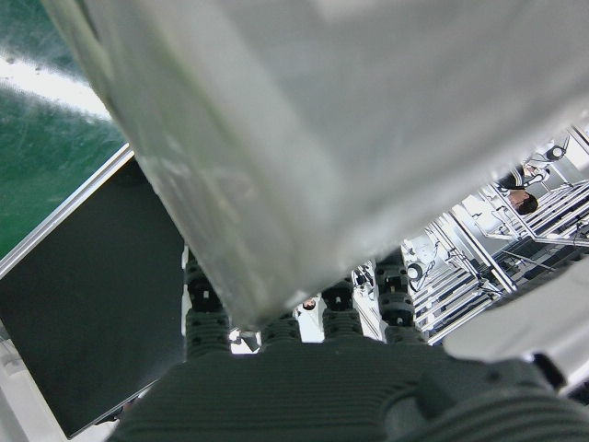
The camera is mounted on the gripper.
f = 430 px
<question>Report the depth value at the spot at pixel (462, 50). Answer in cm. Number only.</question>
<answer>11.5</answer>
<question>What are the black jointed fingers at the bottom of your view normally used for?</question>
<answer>They are used for gripping and holding objects.</answer>
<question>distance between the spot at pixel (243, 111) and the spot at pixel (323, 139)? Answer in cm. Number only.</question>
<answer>2.1</answer>
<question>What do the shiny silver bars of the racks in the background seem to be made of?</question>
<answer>Metal</answer>
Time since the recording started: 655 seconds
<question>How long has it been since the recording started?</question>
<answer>655 seconds</answer>
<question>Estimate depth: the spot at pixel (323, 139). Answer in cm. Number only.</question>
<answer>10.8</answer>
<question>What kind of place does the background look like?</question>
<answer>A busy indoor workspace or lab</answer>
